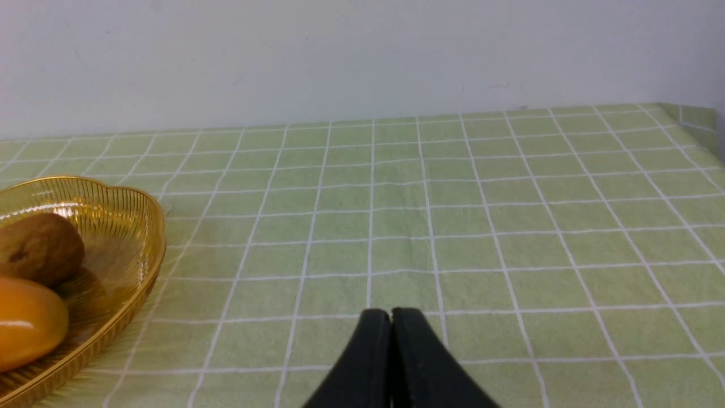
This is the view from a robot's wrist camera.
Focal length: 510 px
(1) Which is nearer in depth, pixel (x=149, y=259) or pixel (x=520, y=328)?
Solution: pixel (x=520, y=328)
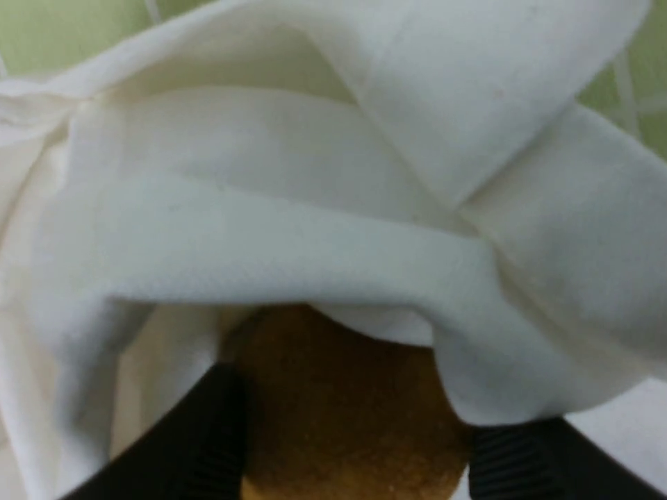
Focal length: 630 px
(2) Which is nearer in depth, pixel (x=6, y=48) or pixel (x=572, y=455)?
Solution: pixel (x=572, y=455)
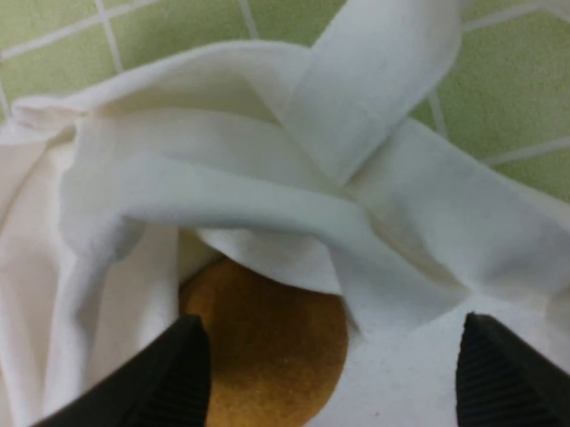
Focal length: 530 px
(3) Which is nearer in depth, pixel (x=12, y=133) or pixel (x=47, y=45)?
Solution: pixel (x=12, y=133)
